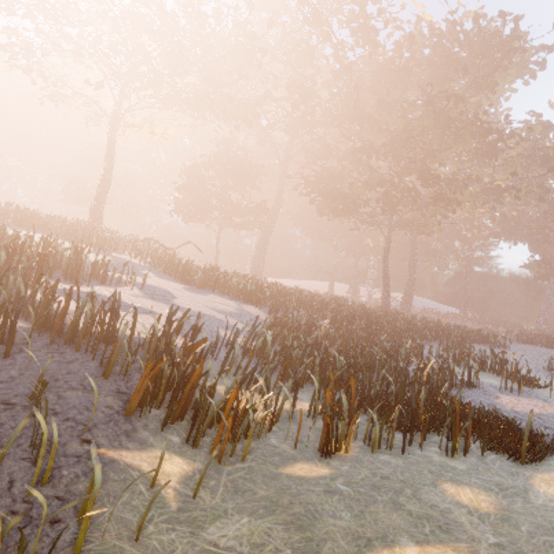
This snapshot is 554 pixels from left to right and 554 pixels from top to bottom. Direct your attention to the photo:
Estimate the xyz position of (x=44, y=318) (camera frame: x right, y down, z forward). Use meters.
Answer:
(-4.33, 0.78, 8.59)

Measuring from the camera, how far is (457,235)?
64.4m

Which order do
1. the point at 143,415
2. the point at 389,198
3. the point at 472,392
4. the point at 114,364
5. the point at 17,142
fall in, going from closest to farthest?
1. the point at 143,415
2. the point at 114,364
3. the point at 472,392
4. the point at 389,198
5. the point at 17,142

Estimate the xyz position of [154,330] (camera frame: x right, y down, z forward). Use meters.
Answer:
(-2.54, 1.14, 9.45)

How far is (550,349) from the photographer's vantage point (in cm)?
3801

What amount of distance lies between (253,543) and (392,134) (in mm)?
40601

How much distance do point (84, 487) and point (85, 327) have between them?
4084 millimetres

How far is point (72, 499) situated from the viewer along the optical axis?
15.0 feet

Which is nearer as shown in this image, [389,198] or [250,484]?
[250,484]

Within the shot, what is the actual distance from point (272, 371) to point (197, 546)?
739cm

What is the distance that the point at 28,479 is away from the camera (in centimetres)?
466

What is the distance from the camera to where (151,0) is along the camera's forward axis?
90.1ft

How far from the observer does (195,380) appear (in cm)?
712

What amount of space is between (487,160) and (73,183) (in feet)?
160

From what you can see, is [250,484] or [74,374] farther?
[74,374]

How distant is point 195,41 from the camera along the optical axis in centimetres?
2771

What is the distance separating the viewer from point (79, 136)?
6203 cm

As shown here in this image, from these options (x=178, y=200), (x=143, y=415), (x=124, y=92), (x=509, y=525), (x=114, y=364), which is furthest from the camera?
(x=178, y=200)

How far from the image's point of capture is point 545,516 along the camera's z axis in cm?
589

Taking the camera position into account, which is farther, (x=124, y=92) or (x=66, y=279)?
(x=124, y=92)

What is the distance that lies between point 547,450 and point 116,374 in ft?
27.2

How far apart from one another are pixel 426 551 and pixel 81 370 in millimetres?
5889

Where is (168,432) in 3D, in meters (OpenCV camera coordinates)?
(-1.61, 2.34, 6.71)
